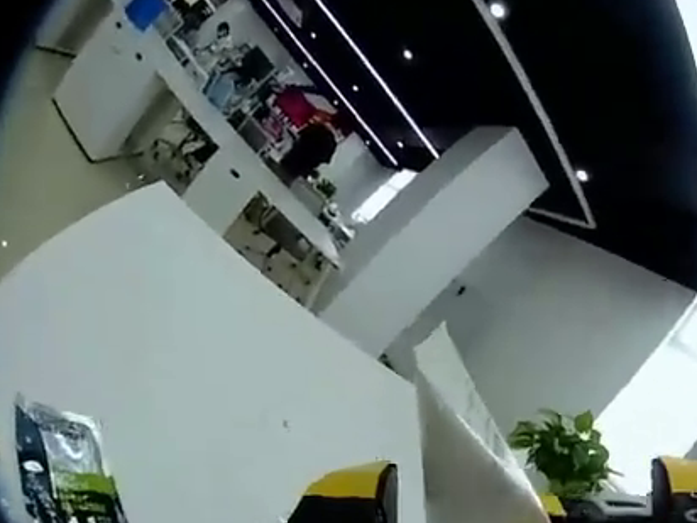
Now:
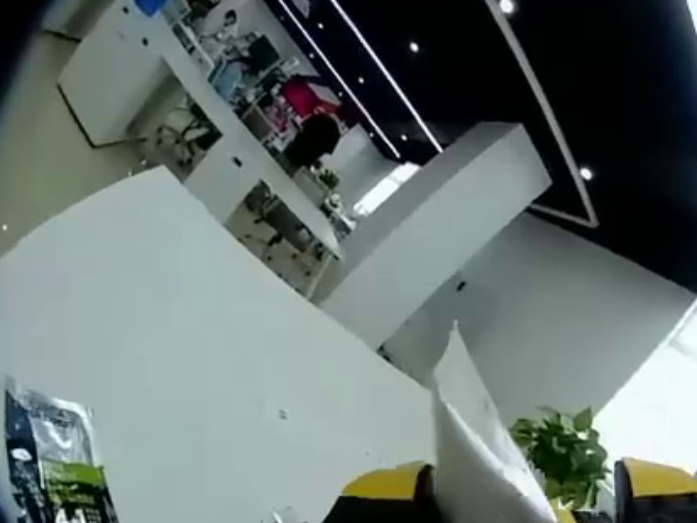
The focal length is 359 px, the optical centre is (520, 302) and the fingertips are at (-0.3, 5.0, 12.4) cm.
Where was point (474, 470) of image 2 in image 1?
[455, 447]
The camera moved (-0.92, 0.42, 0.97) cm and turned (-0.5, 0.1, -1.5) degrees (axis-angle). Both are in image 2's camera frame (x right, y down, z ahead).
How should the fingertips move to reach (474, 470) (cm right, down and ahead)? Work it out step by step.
Match in image 1: (455, 447)
Lens distortion: too large to triangulate
Depth by eye ≈ 8.4 cm
Right of the camera ≈ -1.2 cm
Down from the camera ≈ 4.3 cm
From the fingertips = (right, down, depth) − fingertips = (-1.2, 4.3, 8.4) − (-0.3, 5.0, 12.4) = (-0.9, -0.7, -4.0) cm
Between the fingers? maybe
